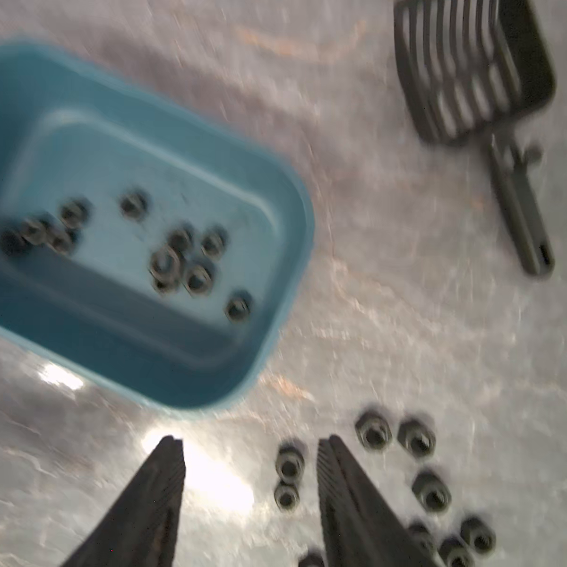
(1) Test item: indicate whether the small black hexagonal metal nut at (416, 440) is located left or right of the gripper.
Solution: Right.
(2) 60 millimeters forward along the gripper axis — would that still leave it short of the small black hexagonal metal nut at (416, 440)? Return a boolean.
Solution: True
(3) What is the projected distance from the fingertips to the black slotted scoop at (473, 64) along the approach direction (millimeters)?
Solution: ~216 millimeters.
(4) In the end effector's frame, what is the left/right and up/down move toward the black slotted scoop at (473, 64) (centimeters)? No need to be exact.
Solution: 17 centimeters to the right, 12 centimeters up.
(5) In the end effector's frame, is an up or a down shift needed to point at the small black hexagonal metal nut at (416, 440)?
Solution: Down.
